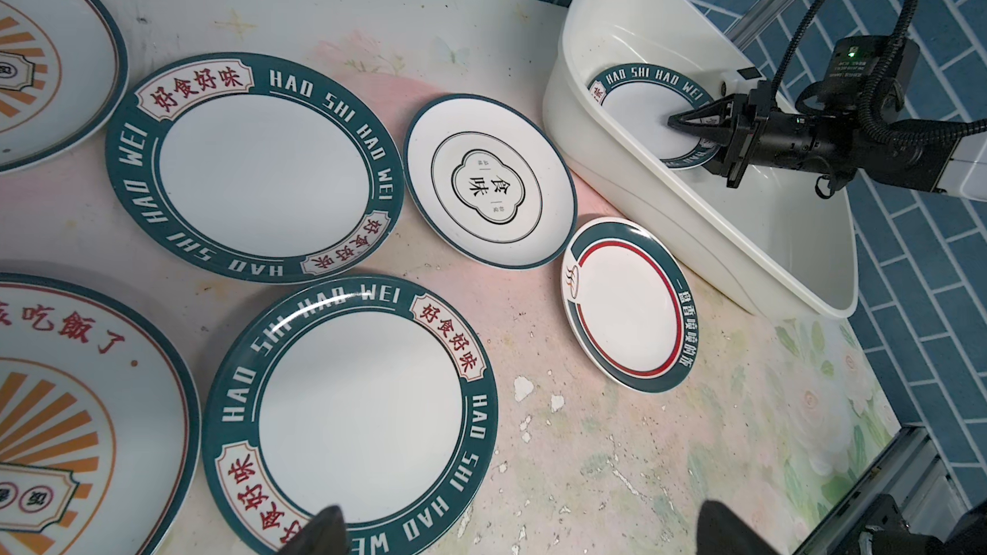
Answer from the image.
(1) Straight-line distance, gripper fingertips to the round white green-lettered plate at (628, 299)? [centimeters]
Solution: Roughly 34.7 centimeters.
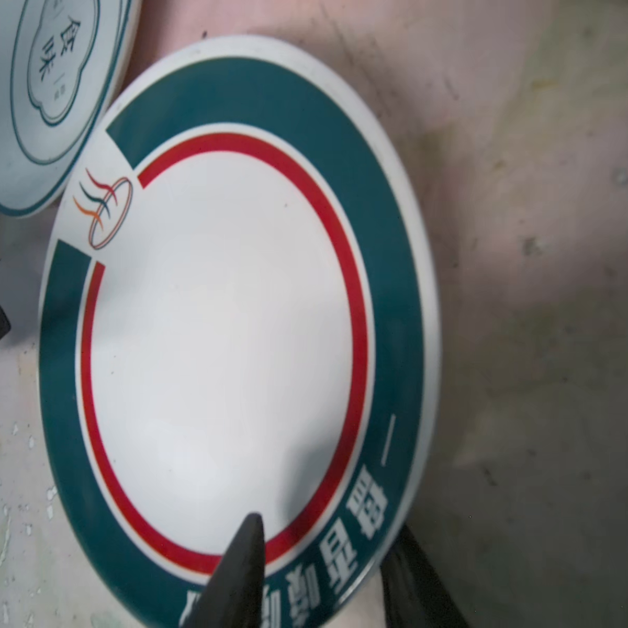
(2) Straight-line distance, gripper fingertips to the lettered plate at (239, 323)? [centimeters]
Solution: Roughly 6.1 centimeters.
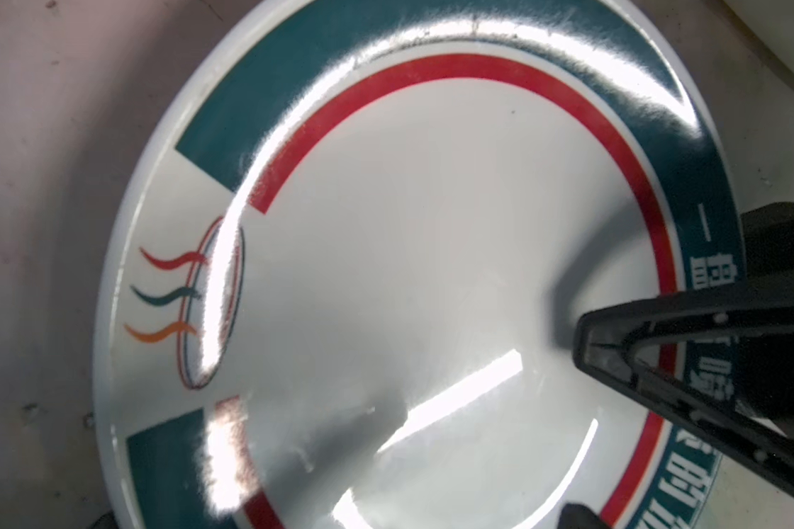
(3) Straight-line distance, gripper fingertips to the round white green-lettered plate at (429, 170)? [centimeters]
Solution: Roughly 7.8 centimeters.
